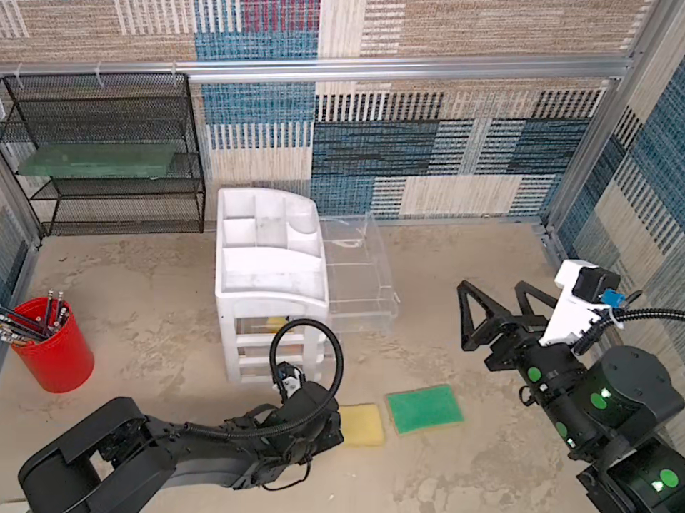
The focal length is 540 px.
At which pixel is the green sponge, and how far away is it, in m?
(419, 409), 0.930 m
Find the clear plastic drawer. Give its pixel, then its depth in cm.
(362, 297), 93.4 cm
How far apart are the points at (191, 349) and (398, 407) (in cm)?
39.5
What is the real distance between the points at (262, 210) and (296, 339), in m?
0.235
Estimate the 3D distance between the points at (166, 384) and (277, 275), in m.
0.303
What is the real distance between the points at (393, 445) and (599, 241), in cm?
61.8
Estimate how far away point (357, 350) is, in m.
1.024
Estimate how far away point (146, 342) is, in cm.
104.0
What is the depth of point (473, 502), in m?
0.854
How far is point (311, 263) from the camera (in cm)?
87.2
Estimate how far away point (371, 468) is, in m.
0.882
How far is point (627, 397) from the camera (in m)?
0.453
